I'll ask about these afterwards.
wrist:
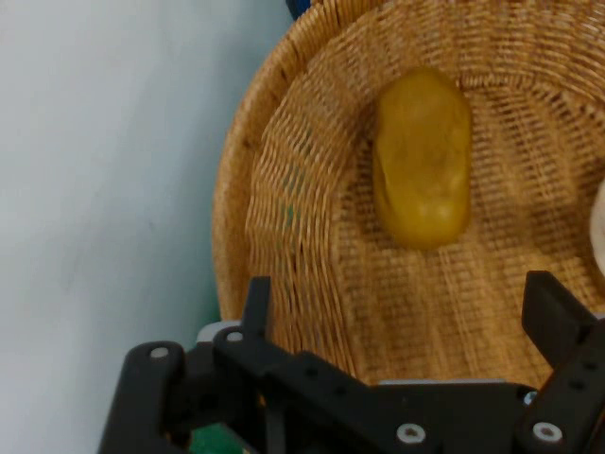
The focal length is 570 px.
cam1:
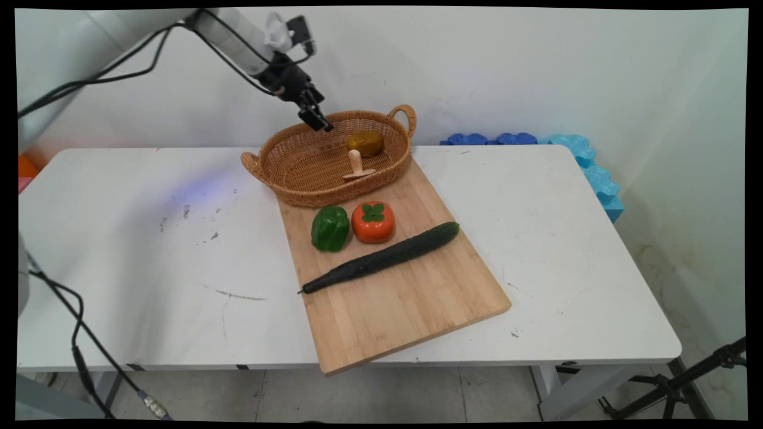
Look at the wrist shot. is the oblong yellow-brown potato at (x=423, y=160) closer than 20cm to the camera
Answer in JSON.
{"estimate": false}
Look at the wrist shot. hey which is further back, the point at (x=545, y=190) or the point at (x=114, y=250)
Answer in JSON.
{"estimate": "point at (x=114, y=250)"}
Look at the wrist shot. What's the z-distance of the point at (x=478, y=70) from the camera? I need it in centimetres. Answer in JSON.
{"estimate_cm": 31.1}
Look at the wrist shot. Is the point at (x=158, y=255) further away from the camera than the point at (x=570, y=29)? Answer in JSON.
{"estimate": true}
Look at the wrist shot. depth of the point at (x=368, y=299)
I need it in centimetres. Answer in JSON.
{"estimate_cm": 29.8}
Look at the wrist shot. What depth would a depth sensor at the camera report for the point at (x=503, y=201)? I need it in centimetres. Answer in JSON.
{"estimate_cm": 29.5}
